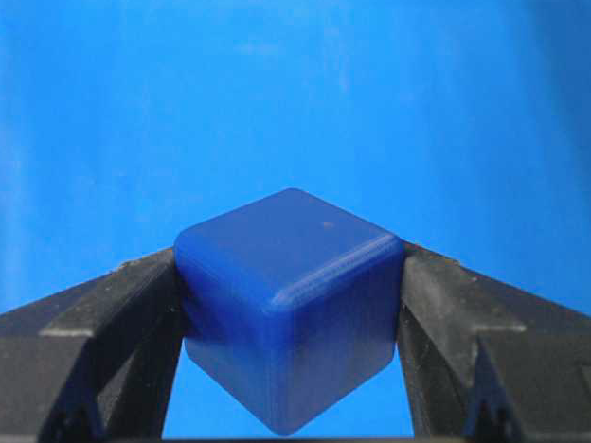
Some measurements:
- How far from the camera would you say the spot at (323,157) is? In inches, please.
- It's 17.2 in away.
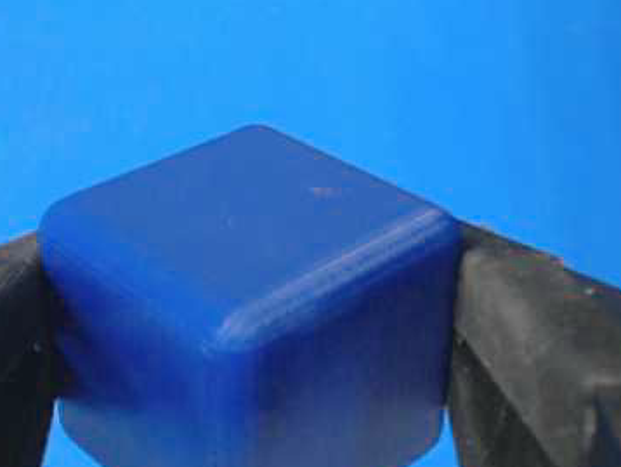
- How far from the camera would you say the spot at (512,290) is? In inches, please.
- It's 4.7 in away.
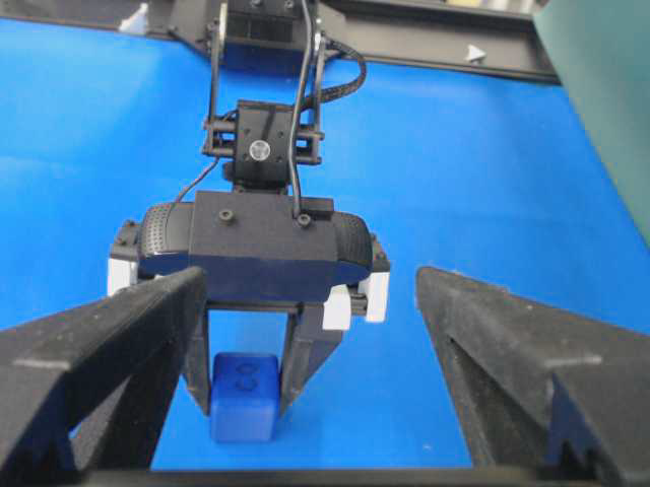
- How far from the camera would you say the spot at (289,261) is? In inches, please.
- It's 10.3 in away.
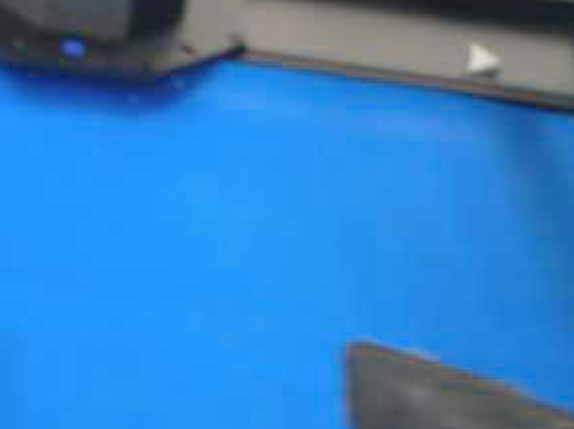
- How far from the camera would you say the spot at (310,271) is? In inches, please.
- It's 25.2 in away.
